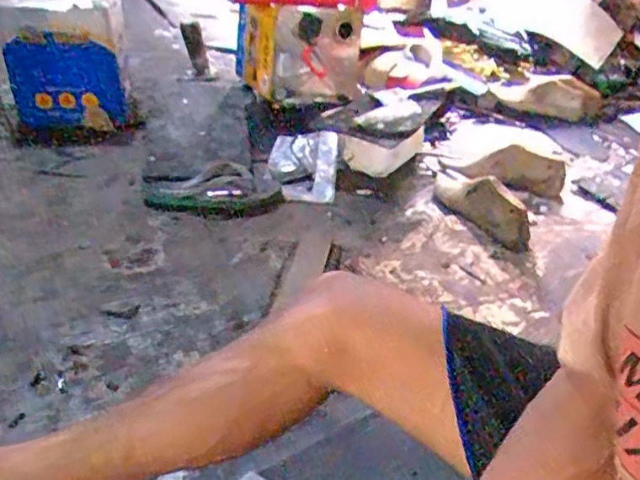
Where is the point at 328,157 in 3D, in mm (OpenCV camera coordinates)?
(19, -179, 1203)

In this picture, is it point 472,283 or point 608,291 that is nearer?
point 608,291

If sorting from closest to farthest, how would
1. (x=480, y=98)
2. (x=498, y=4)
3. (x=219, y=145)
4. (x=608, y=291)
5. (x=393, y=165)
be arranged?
(x=608, y=291) → (x=393, y=165) → (x=219, y=145) → (x=480, y=98) → (x=498, y=4)

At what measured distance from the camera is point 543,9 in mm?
1511

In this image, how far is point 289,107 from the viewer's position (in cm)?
130.9

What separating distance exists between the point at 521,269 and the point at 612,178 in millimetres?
383

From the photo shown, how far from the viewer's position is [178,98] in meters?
1.40

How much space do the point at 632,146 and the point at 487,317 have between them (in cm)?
72.5

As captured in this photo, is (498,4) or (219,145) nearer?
(219,145)

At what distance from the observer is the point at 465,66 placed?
1453 millimetres

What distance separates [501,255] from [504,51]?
78.4 cm

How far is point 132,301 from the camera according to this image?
78.2cm

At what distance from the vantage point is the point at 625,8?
1.40 m

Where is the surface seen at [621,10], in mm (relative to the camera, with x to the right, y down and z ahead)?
(756, -574, 1395)

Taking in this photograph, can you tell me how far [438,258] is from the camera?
3.035 ft

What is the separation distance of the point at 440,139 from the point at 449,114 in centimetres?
10.2

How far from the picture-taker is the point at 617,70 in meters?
1.37

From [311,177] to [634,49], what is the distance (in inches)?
35.39

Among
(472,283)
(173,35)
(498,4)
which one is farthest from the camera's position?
(173,35)

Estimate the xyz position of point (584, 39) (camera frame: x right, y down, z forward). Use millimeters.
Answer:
(671, -508, 1411)

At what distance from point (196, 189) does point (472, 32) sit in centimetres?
97.3

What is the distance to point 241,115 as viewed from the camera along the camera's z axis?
4.185 feet

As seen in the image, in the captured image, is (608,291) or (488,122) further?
(488,122)
